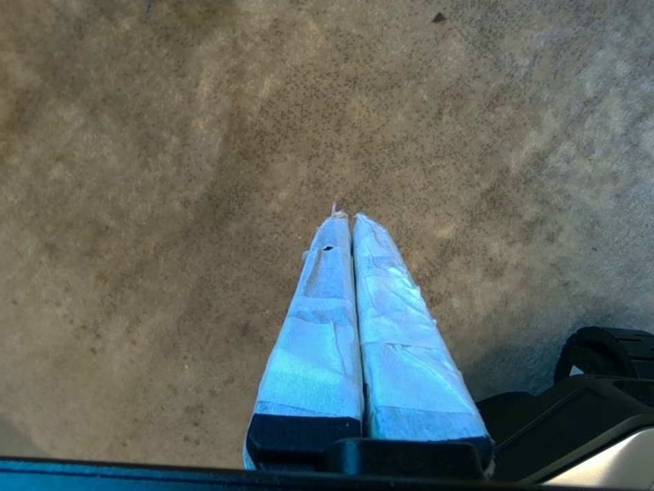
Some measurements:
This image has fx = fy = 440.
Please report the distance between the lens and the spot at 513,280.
53.4 centimetres
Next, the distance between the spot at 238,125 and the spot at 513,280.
37.1 centimetres
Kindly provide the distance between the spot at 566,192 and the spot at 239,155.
38.0 centimetres
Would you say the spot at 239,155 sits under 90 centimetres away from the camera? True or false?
true
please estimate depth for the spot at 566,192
51.9 centimetres
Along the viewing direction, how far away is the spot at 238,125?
49.3 centimetres
